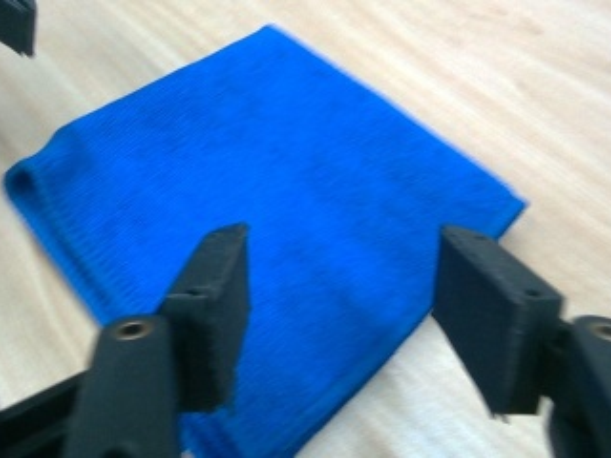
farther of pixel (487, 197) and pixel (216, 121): Pixel (216, 121).
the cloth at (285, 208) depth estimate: 16.3 cm.
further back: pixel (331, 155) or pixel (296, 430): Pixel (331, 155).
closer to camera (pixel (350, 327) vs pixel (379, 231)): Pixel (350, 327).
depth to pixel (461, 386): 14.1 cm.
